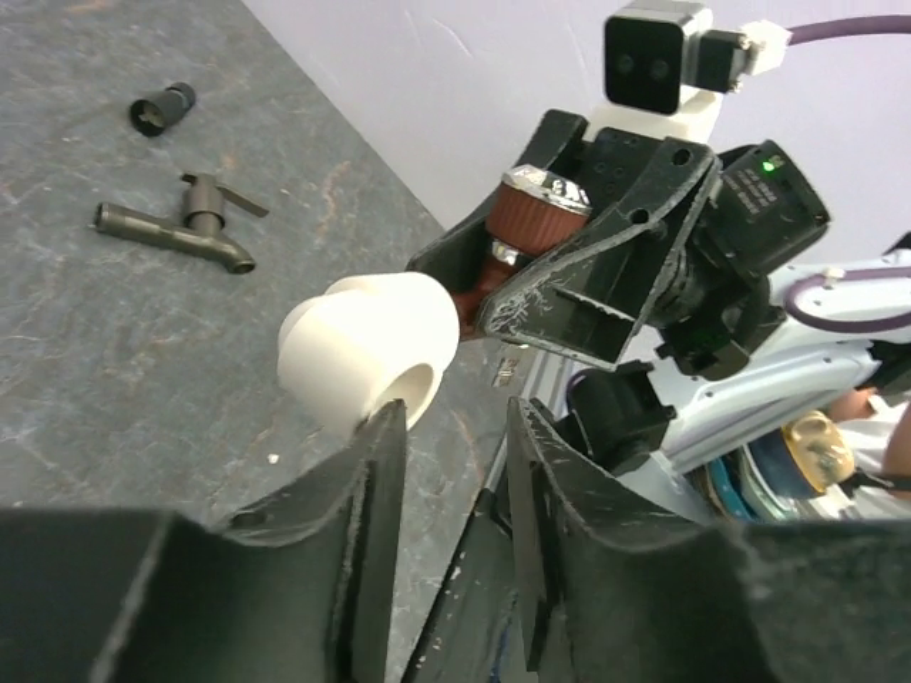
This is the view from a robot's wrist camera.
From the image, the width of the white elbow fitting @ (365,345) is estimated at 2.0 inches.
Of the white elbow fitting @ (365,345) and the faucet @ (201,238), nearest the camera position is the white elbow fitting.
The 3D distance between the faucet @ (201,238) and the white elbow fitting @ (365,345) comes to 12.4 inches.
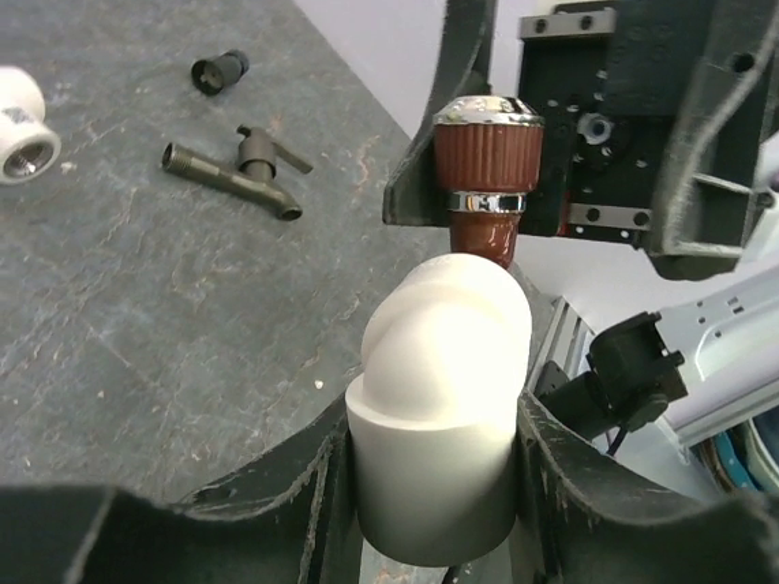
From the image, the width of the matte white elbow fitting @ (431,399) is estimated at 1.3 inches.
